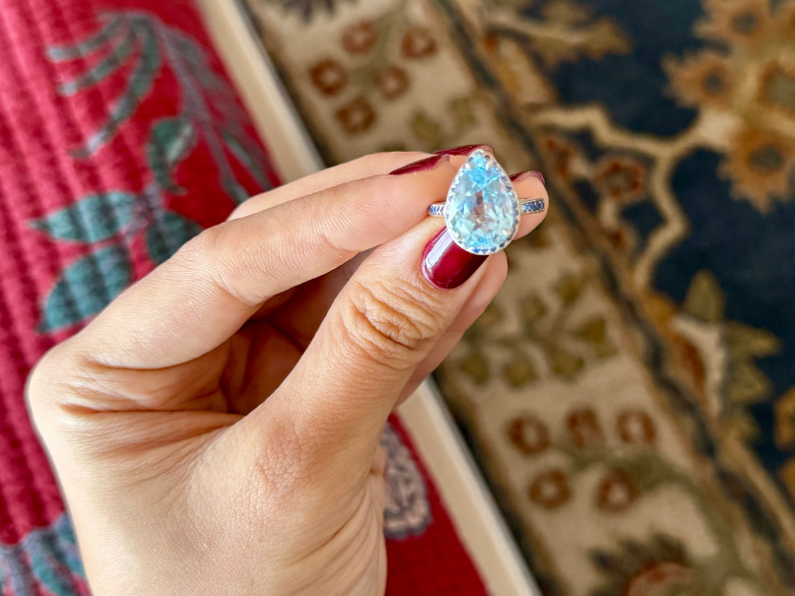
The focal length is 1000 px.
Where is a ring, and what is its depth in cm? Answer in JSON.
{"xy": [483, 206], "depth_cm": 16.5}
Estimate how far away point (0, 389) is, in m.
0.20
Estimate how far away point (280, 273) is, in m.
0.18
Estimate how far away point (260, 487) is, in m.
0.17
